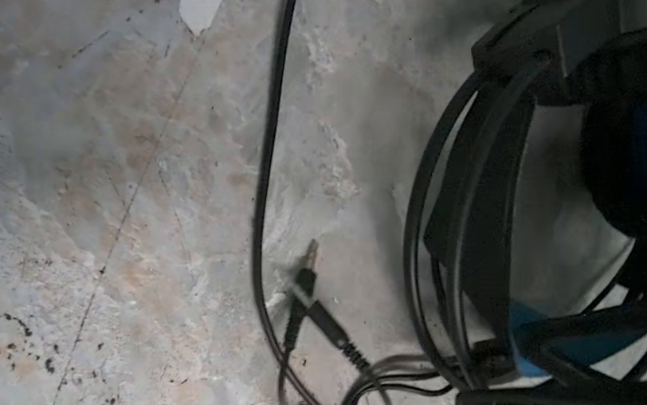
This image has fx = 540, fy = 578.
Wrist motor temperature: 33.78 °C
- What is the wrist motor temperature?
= The wrist motor temperature is 33.78 °C.
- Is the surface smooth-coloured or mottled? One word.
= Mottled
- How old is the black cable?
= Can't tell from the photo.
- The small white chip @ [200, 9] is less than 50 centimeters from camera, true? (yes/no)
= Yes
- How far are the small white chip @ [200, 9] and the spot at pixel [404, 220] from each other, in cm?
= 12.7
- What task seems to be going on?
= Unclear, possibly handling audio cables.
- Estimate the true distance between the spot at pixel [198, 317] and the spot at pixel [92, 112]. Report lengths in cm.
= 8.2
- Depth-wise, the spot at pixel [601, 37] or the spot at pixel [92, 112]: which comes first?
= spot at pixel [92, 112]
